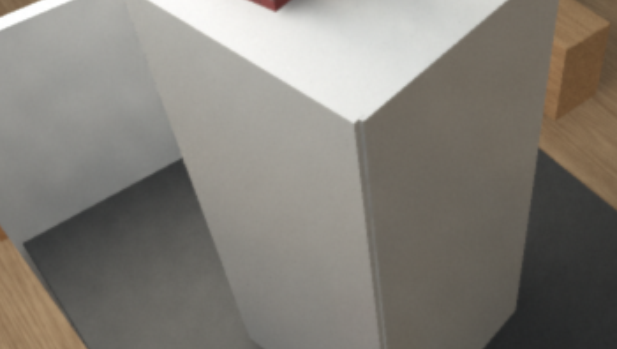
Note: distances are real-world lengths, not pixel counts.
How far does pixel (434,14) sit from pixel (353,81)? Approx. 9.5 centimeters.
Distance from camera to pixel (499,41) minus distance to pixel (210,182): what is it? Approx. -18.9 centimeters.
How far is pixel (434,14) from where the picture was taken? Approx. 61.5 centimeters.
